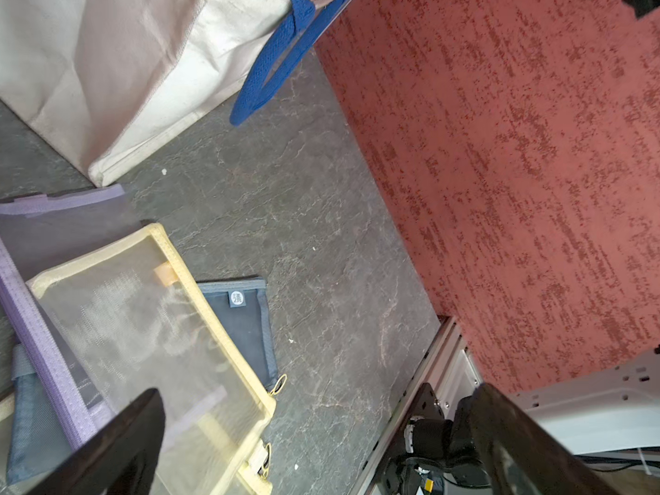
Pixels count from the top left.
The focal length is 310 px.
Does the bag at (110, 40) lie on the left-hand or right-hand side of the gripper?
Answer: left
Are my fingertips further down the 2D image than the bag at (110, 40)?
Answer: yes
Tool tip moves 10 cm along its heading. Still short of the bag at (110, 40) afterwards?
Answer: yes
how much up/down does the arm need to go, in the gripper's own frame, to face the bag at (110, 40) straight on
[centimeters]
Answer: up: 9.8
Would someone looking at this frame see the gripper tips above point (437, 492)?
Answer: yes
